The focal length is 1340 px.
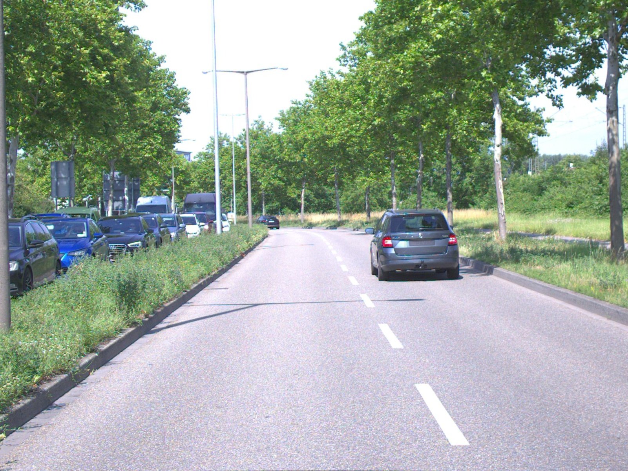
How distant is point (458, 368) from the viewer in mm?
12196

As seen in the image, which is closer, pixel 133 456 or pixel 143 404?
pixel 133 456

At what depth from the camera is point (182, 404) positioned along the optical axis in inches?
413

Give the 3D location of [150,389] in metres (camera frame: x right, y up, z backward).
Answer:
(-1.36, -1.27, -11.15)

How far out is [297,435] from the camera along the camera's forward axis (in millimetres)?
8912

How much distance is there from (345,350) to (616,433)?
5355mm

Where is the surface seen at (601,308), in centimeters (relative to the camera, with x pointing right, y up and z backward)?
(399, -100, -1865)

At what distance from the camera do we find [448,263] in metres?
26.3

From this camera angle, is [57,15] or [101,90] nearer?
[57,15]

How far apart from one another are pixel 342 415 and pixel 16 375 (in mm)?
2314

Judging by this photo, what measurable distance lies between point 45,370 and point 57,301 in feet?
21.3

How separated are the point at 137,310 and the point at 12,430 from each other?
705 centimetres

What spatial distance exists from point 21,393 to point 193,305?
11060 millimetres

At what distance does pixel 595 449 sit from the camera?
8.33 meters

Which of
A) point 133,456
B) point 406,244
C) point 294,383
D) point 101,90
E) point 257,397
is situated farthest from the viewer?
point 101,90

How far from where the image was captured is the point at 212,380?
11.8 meters

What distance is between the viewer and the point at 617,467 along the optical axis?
7696mm

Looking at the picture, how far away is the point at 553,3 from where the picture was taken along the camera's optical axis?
29715 millimetres

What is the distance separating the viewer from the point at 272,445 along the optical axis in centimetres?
852

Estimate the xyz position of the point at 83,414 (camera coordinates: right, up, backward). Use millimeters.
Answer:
(-1715, -1317, -9988)

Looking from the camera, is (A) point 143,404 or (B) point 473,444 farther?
(A) point 143,404

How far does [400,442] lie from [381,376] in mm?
3129

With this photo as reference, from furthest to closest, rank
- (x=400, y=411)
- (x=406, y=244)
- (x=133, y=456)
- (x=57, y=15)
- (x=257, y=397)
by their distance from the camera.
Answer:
(x=57, y=15), (x=406, y=244), (x=257, y=397), (x=400, y=411), (x=133, y=456)
